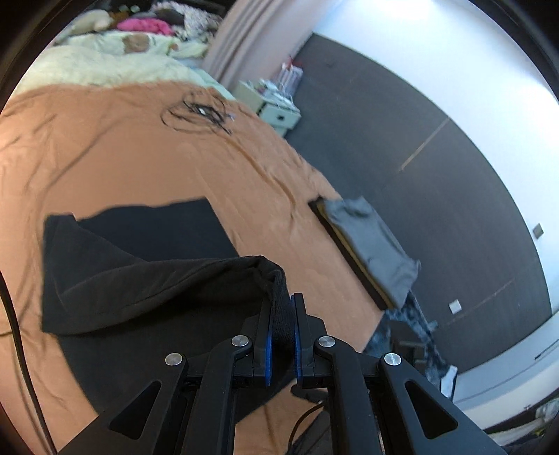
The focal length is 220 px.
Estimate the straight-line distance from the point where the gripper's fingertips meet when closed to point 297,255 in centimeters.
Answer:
31.6

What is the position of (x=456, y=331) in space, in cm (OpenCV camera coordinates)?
(136.0, 68.8, 114.3)

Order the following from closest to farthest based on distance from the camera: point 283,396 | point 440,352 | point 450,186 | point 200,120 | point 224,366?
point 224,366
point 283,396
point 200,120
point 450,186
point 440,352

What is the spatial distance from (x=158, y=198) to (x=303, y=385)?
15.27 inches

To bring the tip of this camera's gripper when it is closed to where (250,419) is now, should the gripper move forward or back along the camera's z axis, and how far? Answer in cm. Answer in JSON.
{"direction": "forward", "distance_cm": 7.5}

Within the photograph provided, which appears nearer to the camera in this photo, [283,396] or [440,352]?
[283,396]

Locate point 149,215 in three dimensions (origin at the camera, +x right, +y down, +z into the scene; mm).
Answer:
(-221, -45, 315)

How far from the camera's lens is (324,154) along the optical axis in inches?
57.63

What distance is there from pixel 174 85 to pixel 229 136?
0.357 meters

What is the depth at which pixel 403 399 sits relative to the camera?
44 millimetres

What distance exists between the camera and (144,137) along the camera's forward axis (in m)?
0.417

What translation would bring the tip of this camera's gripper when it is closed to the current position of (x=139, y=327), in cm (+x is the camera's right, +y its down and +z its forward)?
(-16.6, 6.5, 7.0)

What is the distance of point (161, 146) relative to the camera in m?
0.433

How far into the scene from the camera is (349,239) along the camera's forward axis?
20.54 inches

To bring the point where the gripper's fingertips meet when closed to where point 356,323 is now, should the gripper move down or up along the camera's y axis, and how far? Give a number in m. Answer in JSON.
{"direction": "down", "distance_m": 0.141}

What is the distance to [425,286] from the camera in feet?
4.173

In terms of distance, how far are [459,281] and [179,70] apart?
78.42 inches

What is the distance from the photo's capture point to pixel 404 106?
1.015 metres

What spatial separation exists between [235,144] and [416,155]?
113.7cm

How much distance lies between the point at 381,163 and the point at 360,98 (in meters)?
0.491

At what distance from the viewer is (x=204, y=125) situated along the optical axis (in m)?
0.578

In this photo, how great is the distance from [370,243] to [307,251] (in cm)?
22.0

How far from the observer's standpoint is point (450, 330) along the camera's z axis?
117.6 cm

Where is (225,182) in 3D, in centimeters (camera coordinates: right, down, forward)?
(-12.5, -13.7, 47.2)

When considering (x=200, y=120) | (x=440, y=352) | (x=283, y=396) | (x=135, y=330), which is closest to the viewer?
(x=135, y=330)

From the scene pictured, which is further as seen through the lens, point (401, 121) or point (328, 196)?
point (401, 121)
